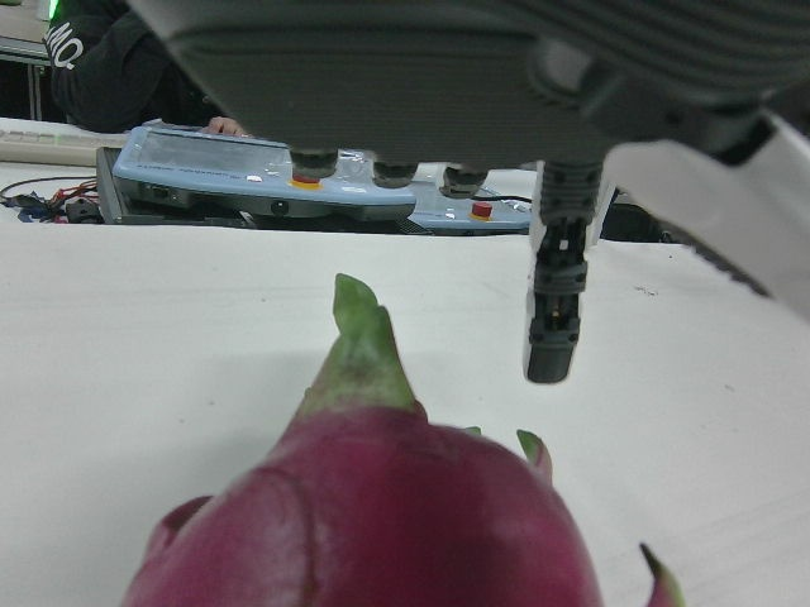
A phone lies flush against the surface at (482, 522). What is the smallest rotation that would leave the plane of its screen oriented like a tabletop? 15°
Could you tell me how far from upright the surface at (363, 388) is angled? 81°
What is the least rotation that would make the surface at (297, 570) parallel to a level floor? 28°
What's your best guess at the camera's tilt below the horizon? 26°
